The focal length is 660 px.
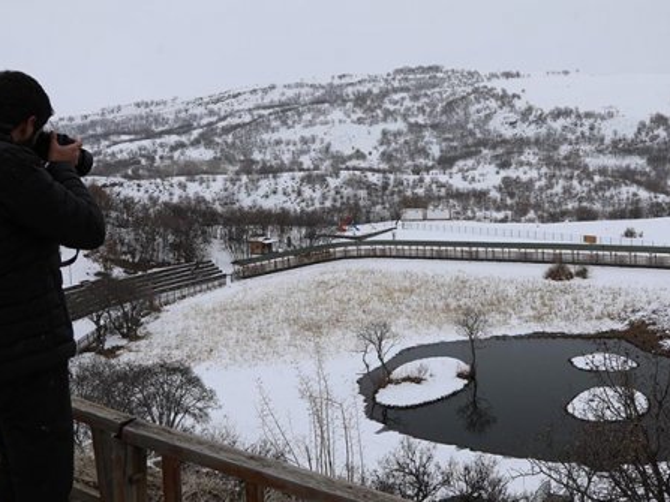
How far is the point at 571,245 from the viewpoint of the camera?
4194 centimetres

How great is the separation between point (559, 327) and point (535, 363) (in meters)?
5.18

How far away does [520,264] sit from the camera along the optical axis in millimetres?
41223

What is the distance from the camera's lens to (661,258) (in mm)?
38642

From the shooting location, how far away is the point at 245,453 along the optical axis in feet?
8.98

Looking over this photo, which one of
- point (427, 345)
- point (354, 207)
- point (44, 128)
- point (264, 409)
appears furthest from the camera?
point (354, 207)

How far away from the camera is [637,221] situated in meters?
50.1

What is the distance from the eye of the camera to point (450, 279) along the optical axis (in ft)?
128

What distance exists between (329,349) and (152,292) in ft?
50.9

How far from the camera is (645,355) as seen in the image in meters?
25.3

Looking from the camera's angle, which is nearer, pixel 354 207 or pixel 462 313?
pixel 462 313

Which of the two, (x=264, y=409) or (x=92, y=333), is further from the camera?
(x=92, y=333)

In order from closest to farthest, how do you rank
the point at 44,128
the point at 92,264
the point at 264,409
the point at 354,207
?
the point at 44,128, the point at 264,409, the point at 92,264, the point at 354,207

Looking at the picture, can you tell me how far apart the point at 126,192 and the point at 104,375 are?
53.5 metres

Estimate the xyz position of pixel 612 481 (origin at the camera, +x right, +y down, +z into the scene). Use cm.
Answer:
(419, 350, 973)

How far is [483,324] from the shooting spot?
94.7ft

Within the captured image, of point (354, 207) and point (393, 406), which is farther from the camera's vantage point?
point (354, 207)

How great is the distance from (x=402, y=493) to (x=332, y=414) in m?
7.07

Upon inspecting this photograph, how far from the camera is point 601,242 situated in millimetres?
45255

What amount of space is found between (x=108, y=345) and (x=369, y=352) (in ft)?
41.8

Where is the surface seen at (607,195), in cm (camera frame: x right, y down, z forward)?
(3228, -657, 7616)

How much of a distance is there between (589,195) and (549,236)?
99.1 feet

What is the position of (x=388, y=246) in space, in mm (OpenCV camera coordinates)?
(3872, -320, 47249)
